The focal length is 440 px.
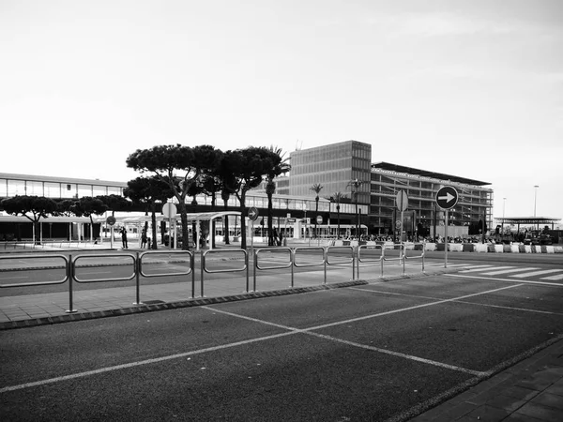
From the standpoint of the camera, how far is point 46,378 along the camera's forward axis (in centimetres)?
471

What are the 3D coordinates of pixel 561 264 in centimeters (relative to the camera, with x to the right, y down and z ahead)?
(1414, 272, 2202)

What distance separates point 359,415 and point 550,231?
8638cm

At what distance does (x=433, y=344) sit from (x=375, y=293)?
5150 mm

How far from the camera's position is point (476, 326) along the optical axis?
7.34 meters

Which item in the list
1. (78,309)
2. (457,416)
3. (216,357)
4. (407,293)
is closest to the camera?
(457,416)

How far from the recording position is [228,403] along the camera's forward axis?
4031mm

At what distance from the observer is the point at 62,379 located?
469cm

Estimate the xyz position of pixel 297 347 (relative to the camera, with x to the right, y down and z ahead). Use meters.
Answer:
(0.23, 1.87, 5.99)

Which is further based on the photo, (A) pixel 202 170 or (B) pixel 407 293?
(A) pixel 202 170

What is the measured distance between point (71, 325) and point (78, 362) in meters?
2.33

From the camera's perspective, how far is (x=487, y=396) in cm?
406

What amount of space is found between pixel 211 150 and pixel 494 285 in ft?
82.6

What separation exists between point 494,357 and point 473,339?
3.02ft

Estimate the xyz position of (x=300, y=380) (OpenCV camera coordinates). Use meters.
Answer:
(0.21, 1.82, 4.68)

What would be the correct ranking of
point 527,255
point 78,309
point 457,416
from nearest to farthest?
1. point 457,416
2. point 78,309
3. point 527,255

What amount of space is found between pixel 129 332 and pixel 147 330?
0.29 m

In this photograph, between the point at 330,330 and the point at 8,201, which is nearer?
the point at 330,330

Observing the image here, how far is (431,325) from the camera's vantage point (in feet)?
24.2

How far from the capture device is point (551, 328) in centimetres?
724

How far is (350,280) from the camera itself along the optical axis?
13.3 m

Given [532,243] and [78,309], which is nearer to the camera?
[78,309]

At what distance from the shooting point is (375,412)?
152 inches
